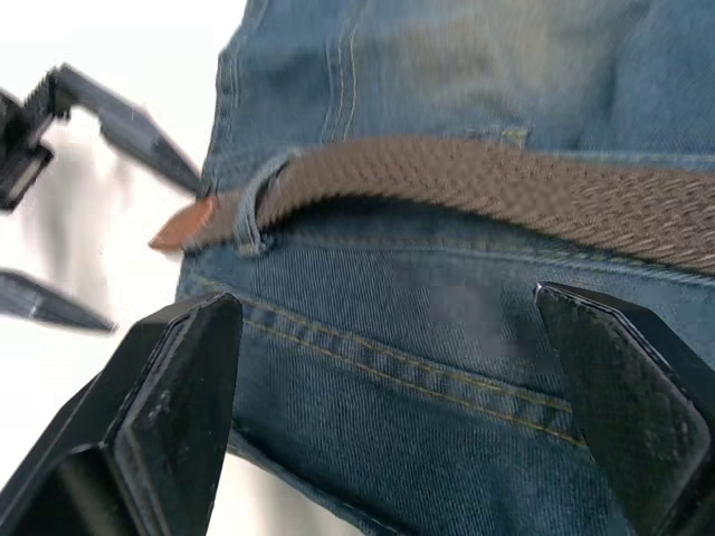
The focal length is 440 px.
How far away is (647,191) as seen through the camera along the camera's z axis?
10.7 cm

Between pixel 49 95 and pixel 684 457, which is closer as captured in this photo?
pixel 684 457

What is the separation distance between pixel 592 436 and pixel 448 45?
147mm

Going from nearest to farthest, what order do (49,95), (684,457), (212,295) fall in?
1. (684,457)
2. (212,295)
3. (49,95)

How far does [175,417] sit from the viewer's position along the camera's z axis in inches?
2.51

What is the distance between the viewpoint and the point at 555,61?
0.485ft

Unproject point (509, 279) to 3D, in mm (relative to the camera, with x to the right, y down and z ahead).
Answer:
(41, 4, 117)

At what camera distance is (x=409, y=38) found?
0.582 feet

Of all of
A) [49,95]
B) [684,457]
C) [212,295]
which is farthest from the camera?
[49,95]

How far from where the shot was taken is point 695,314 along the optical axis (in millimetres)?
96

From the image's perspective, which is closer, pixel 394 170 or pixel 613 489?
pixel 613 489

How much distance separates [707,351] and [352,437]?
89mm

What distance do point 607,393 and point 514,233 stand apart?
54 millimetres

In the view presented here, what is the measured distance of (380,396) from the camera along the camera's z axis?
0.122 m

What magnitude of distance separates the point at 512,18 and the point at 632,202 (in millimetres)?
94

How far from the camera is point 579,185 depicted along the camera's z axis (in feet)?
0.384

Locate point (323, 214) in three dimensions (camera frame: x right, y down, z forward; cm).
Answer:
(-1.2, -1.7, 15.1)

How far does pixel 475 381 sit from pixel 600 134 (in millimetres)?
81

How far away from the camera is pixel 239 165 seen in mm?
193

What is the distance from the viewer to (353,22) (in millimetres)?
190

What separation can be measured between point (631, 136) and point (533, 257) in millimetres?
45

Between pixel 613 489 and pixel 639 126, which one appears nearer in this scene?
pixel 613 489

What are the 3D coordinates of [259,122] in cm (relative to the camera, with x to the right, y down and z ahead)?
(-4.5, -6.5, 20.0)
